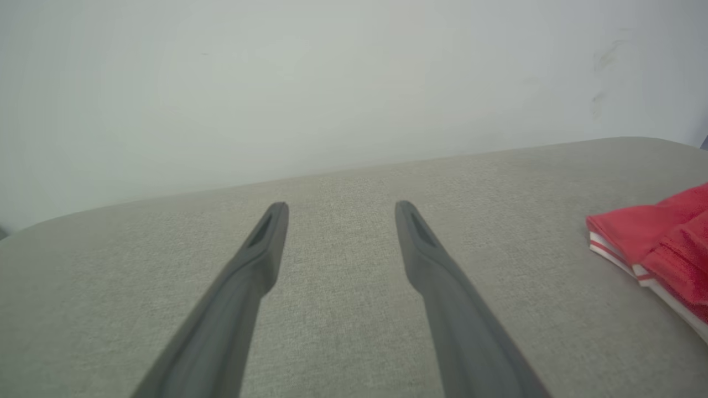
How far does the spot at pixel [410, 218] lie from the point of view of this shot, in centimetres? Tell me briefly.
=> Looks like 9.4 centimeters.
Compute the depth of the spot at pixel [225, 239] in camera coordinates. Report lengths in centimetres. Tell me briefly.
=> About 27.3 centimeters from the camera.
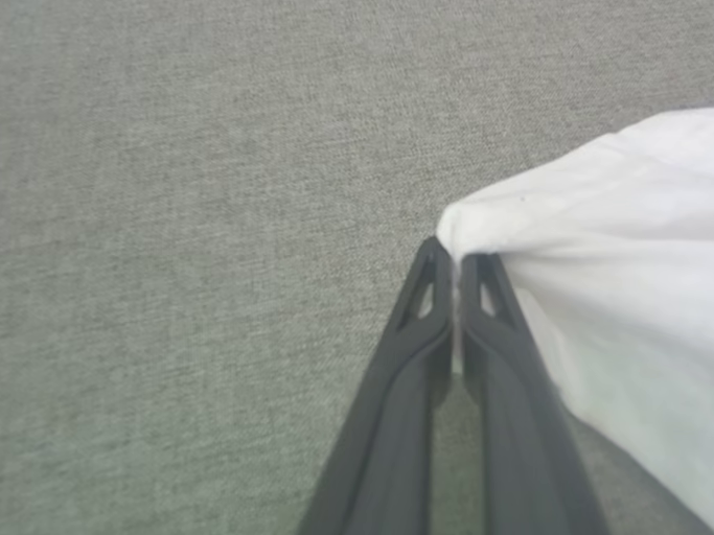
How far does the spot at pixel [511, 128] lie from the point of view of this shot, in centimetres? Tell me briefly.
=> Looks like 15.6 centimeters.
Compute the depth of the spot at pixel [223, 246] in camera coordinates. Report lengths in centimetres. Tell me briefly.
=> About 15.0 centimeters from the camera.
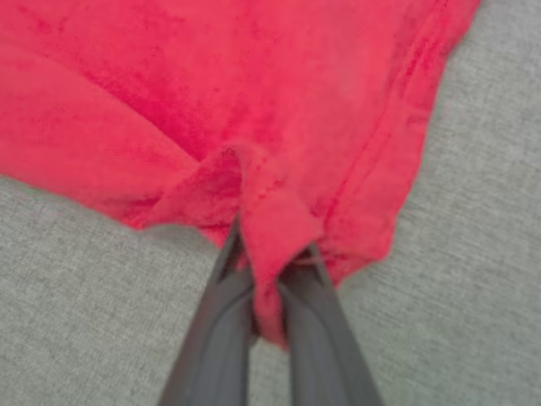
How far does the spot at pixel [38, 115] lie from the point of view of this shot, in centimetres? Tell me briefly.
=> Looks like 15.5 centimeters.
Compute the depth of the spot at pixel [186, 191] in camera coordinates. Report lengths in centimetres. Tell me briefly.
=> About 13.5 centimeters from the camera.
